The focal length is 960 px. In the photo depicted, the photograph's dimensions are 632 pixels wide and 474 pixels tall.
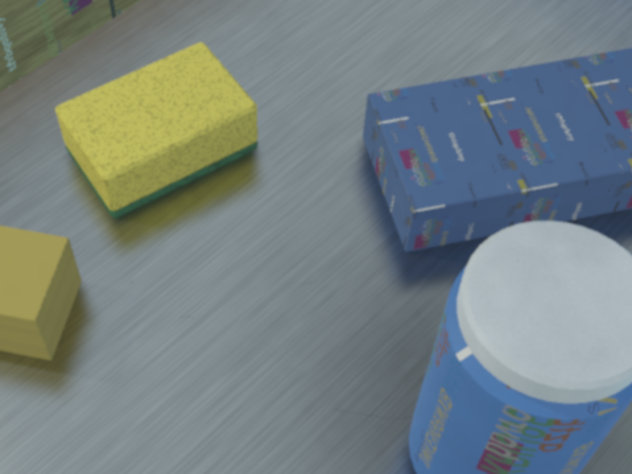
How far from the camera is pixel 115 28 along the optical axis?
25.22 inches

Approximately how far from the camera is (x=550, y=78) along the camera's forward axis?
57.1 cm

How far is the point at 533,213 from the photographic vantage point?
0.544 m

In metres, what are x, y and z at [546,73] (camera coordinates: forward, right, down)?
(0.574, 0.135, -0.096)

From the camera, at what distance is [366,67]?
0.626 meters

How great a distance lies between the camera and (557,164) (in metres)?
0.534

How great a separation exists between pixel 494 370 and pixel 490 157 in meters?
0.208

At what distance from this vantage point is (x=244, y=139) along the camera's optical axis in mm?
568

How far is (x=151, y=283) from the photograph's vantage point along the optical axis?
20.71 inches

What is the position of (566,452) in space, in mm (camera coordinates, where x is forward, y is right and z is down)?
(380, 97, 84)

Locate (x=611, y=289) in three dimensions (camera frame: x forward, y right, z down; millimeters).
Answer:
(362, 108, 19)

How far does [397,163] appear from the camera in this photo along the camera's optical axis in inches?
20.89

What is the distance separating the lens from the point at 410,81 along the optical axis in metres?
0.621
